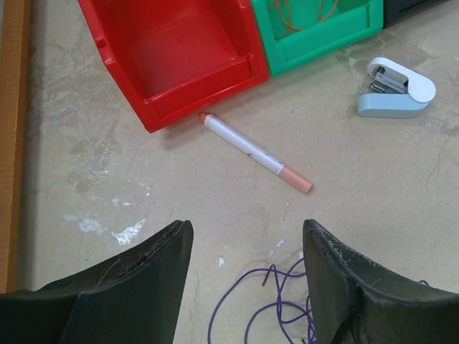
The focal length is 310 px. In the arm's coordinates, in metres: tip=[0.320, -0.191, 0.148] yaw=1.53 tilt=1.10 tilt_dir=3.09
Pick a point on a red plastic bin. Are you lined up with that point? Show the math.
Red plastic bin: at (180, 46)
Where the gripper would land if lowered vertically: (248, 242)
Offset right in the picture ≈ -0.074 m
Offset up in the picture ≈ 0.195 m
Picture right, in the arm's axes = (cos(yaw), sin(yaw)) = (cos(1.53), sin(1.53)) = (0.041, 0.999)
Picture up, in the arm's axes = (-sin(yaw), cos(yaw)) = (-0.999, 0.041)
Move = offset right × picture right + offset up × picture up = -0.074 × (0.041, 0.999) + 0.195 × (-0.999, 0.041) = (-0.198, -0.066) m
New position = tip + move = (0.320, -0.191) + (-0.198, -0.066) = (0.122, -0.257) m
Length of the move = √((-0.198)² + (-0.066)²) = 0.209 m
Lined up (within 0.02 m)? 0.209 ≥ 0.02, so no
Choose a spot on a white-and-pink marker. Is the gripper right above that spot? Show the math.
White-and-pink marker: at (229, 134)
Where the gripper would land if lowered vertically: (248, 242)
Offset right in the picture ≈ -0.020 m
Offset up in the picture ≈ 0.097 m
Picture right, in the arm's axes = (cos(yaw), sin(yaw)) = (cos(1.53), sin(1.53)) = (0.041, 0.999)
Picture up, in the arm's axes = (-sin(yaw), cos(yaw)) = (-0.999, 0.041)
Move = offset right × picture right + offset up × picture up = -0.020 × (0.041, 0.999) + 0.097 × (-0.999, 0.041) = (-0.098, -0.016) m
New position = tip + move = (0.320, -0.191) + (-0.098, -0.016) = (0.222, -0.207) m
Length of the move = √((-0.098)² + (-0.016)²) = 0.099 m
Lined up (within 0.02 m)? 0.099 ≥ 0.02, so no
